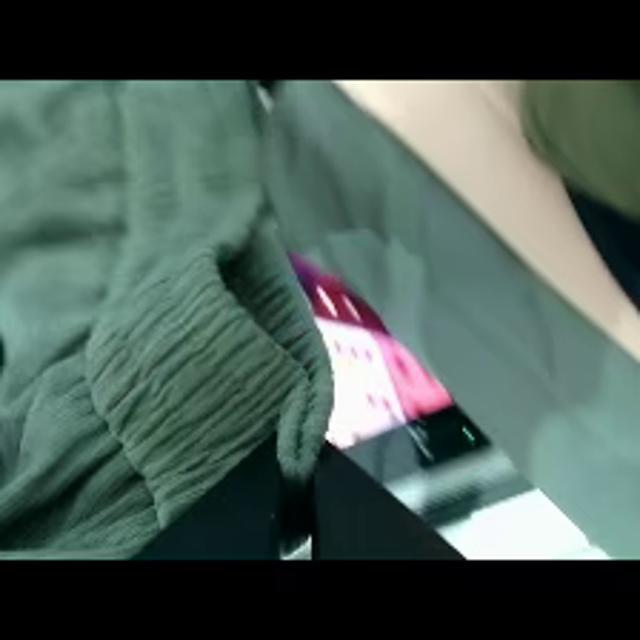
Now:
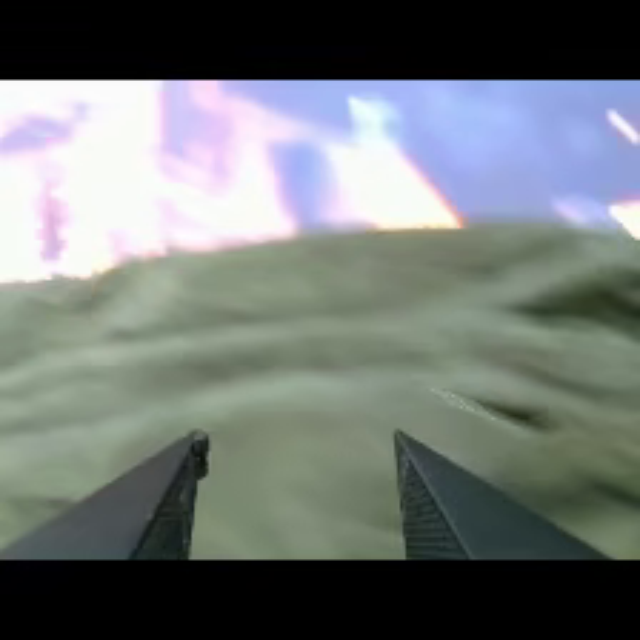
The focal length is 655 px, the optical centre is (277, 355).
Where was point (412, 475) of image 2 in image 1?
on the gripper
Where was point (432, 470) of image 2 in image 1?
on the gripper
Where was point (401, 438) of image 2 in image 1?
on the gripper
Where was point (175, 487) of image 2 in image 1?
on the gripper
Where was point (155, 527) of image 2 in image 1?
on the gripper
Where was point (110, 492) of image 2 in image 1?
on the gripper
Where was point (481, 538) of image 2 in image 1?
on the gripper
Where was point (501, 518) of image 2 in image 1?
on the gripper
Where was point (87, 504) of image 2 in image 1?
on the gripper
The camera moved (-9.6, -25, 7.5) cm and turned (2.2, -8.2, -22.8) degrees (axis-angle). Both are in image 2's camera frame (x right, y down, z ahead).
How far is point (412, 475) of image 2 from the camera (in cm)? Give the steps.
Same point in image 1: it moves with the camera, so can't triangulate
Estimated depth ≈ 14.0 cm
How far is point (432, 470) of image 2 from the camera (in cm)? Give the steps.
Same point in image 1: it moves with the camera, so can't triangulate
Estimated depth ≈ 13.1 cm
